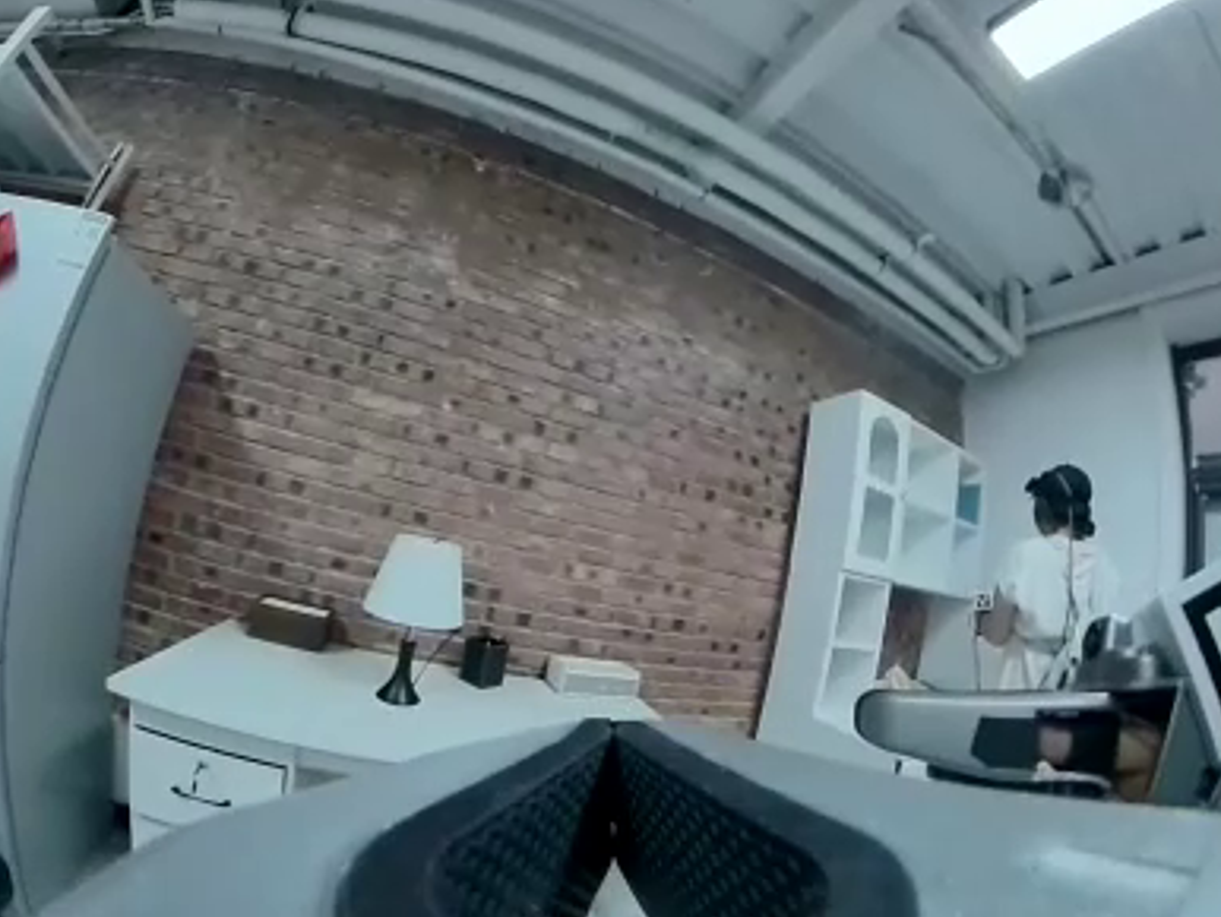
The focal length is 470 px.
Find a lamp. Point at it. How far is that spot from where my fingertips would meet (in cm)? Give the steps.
Where the fingertips would meet: pixel (640, 710), depth: about 11.0 cm
Lamp: pixel (415, 586), depth: about 92.1 cm
Forward = object depth - fingertip depth = 92.1 - 11.0 = 81.1 cm
Right of the fingertips: about -39.8 cm
Down from the fingertips: about 14.0 cm
Straight-line distance = sqrt(forward^2 + right^2 + down^2) = sqrt(81.1^2 + (-39.8)^2 + 14.0^2) = 91.4 cm
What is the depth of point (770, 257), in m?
1.885
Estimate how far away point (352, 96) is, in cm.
125.5
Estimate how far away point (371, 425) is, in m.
1.278
